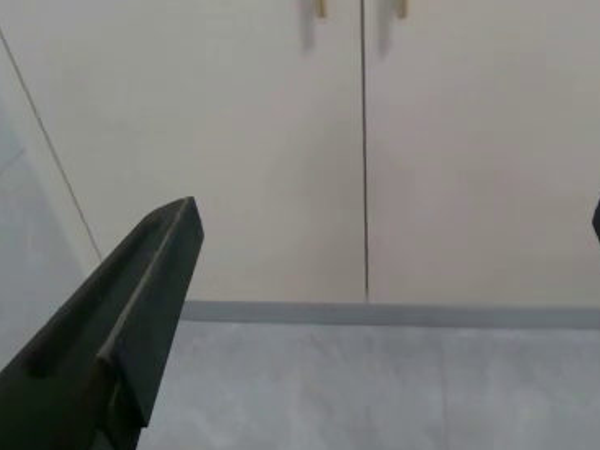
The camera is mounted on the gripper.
What depth does the camera see the point at (249, 107) at? 66.2 centimetres
Estimate depth: the double cabinet doors at (363, 99). 63.2 centimetres
How far from the camera would you say the point at (134, 61) is? 64.5 centimetres
What's the z-distance of the point at (483, 38) from the camera? 56.1 centimetres
